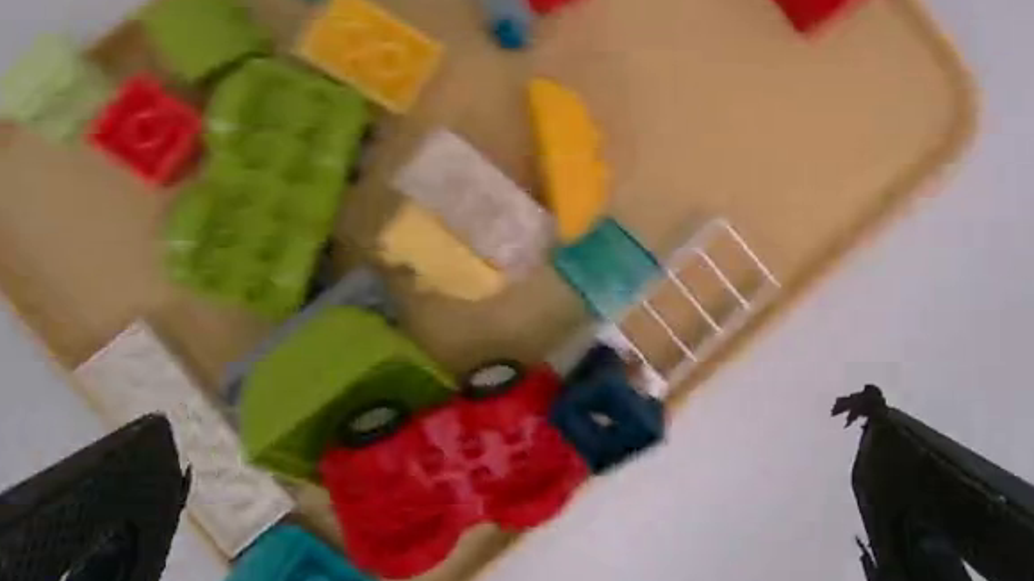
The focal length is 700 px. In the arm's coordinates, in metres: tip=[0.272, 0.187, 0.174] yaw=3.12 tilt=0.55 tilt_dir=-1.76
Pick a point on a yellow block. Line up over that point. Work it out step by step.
Yellow block: pixel (355, 40)
Spot straight below the gripper: (471, 320)
Error right in the image ≈ -0.046 m
Error up in the image ≈ 0.112 m
Image right, in the arm's axes = (cos(yaw), sin(yaw)) = (cos(3.12), sin(3.12)) = (-1.000, 0.022)
Image up, in the arm's axes = (-sin(yaw), cos(yaw)) = (-0.022, -1.000)
Move = error right · image right + error up · image up = -0.046 · (-1.000, 0.022) + 0.112 · (-0.022, -1.000) = (0.044, -0.113) m
Target = tip + move = (0.272, 0.187) + (0.044, -0.113) = (0.316, 0.074) m
Distance to move = √(0.044² + (-0.113)²) = 0.121 m
Lined up to begin with (within 0.02 m)? 0.121 ≥ 0.02, so no
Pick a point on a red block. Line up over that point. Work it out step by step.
Red block: pixel (150, 129)
Spot straight below the gripper: (471, 320)
Error right in the image ≈ -0.125 m
Error up in the image ≈ 0.077 m
Image right, in the arm's axes = (cos(yaw), sin(yaw)) = (cos(3.12), sin(3.12)) = (-1.000, 0.022)
Image up, in the arm's axes = (-sin(yaw), cos(yaw)) = (-0.022, -1.000)
Move = error right · image right + error up · image up = -0.125 · (-1.000, 0.022) + 0.077 · (-0.022, -1.000) = (0.123, -0.080) m
Target = tip + move = (0.272, 0.187) + (0.123, -0.080) = (0.395, 0.107) m
Distance to move = √(0.123² + (-0.080)²) = 0.147 m
Lined up to begin with (within 0.02 m)? 0.147 ≥ 0.02, so no
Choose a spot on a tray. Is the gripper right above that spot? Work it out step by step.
Tray: pixel (763, 127)
Spot straight below the gripper: (471, 320)
Error right in the image ≈ 0.132 m
Error up in the image ≈ 0.084 m
Image right, in the arm's axes = (cos(yaw), sin(yaw)) = (cos(3.12), sin(3.12)) = (-1.000, 0.022)
Image up, in the arm's axes = (-sin(yaw), cos(yaw)) = (-0.022, -1.000)
Move = error right · image right + error up · image up = 0.132 · (-1.000, 0.022) + 0.084 · (-0.022, -1.000) = (-0.134, -0.081) m
Target = tip + move = (0.272, 0.187) + (-0.134, -0.081) = (0.138, 0.106) m
Distance to move = √((-0.134)² + (-0.081)²) = 0.157 m
Lined up (within 0.02 m)? 0.157 ≥ 0.02, so no
